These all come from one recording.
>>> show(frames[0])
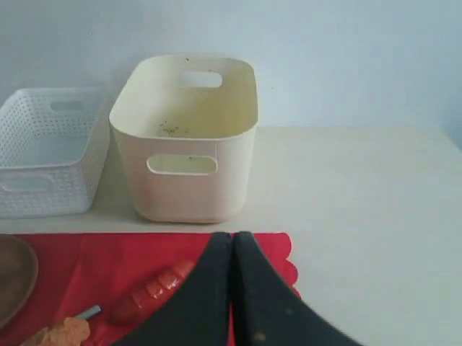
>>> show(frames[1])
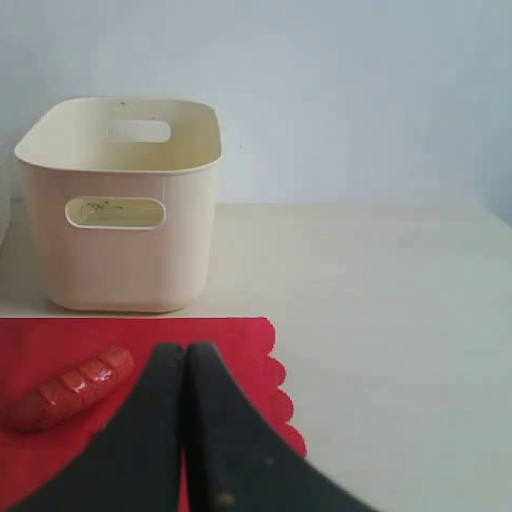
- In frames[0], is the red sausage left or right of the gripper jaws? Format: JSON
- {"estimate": "left"}
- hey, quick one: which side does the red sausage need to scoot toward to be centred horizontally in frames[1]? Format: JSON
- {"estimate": "right"}
